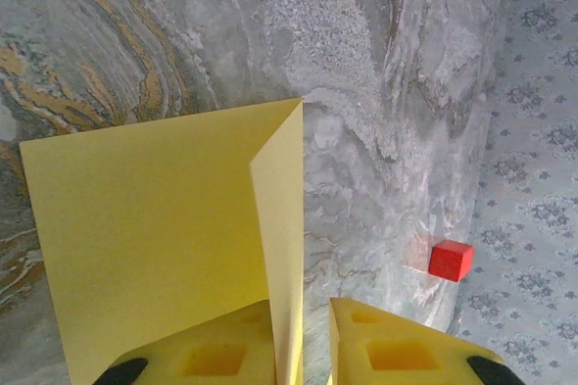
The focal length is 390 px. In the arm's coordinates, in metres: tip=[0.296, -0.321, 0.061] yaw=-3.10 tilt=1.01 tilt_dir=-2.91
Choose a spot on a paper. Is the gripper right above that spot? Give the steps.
Paper: pixel (148, 233)
Spot straight below the gripper: (188, 271)
Offset right in the image: about -0.011 m
Offset up in the image: about 0.016 m
Image right, in the arm's axes = (cos(yaw), sin(yaw)) = (cos(-3.10), sin(-3.10)) = (-0.999, -0.042)
Image up, in the arm's axes = (-sin(yaw), cos(yaw)) = (0.042, -0.999)
Move = offset right * image right + offset up * image up = -0.011 * (-0.999, -0.042) + 0.016 * (0.042, -0.999) = (0.012, -0.016) m
New position = tip + move = (0.296, -0.321) + (0.012, -0.016) = (0.308, -0.337) m
Distance to move = sqrt(0.012^2 + (-0.016)^2) = 0.02000 m
Lined up (within 0.02 m)? 0.02000 >= 0.02, so no
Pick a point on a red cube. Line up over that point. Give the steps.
Red cube: pixel (451, 260)
Spot straight below the gripper: (188, 271)
Offset right in the image: about 0.301 m
Offset up in the image: about -0.129 m (measured parallel to the ground, though from here the point appears above the landing spot)
Image right, in the arm's axes = (cos(yaw), sin(yaw)) = (cos(-3.10), sin(-3.10)) = (-0.999, -0.042)
Image up, in the arm's axes = (-sin(yaw), cos(yaw)) = (0.042, -0.999)
Move = offset right * image right + offset up * image up = 0.301 * (-0.999, -0.042) + (-0.129) * (0.042, -0.999) = (-0.306, 0.116) m
New position = tip + move = (0.296, -0.321) + (-0.306, 0.116) = (-0.010, -0.205) m
Distance to move = sqrt((-0.306)^2 + 0.116^2) = 0.327 m
Lined up to begin with (within 0.02 m)? 0.327 >= 0.02, so no
